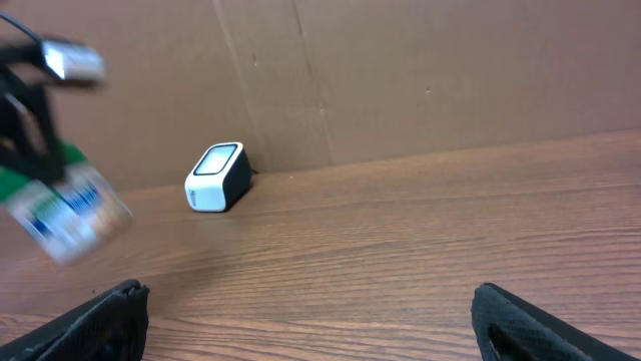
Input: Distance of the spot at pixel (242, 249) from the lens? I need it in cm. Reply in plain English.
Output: Depth: 46.2 centimeters.
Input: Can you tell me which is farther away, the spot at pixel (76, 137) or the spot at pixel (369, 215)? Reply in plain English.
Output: The spot at pixel (76, 137) is the farther one.
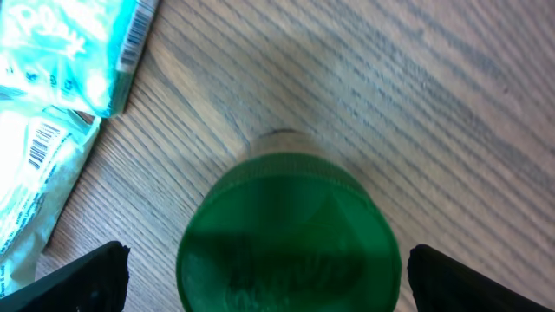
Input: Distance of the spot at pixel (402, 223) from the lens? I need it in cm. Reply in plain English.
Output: Depth: 16.5 centimeters.
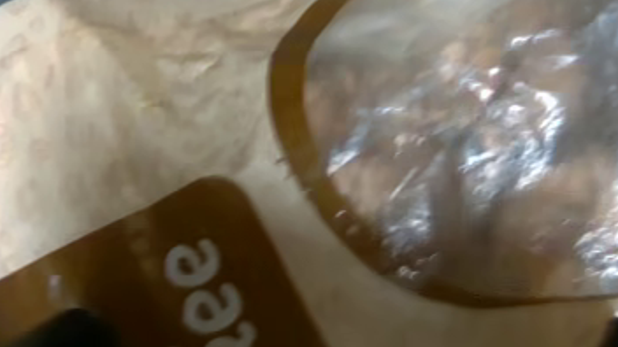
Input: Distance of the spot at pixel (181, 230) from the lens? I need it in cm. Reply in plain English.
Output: Depth: 9.6 centimeters.
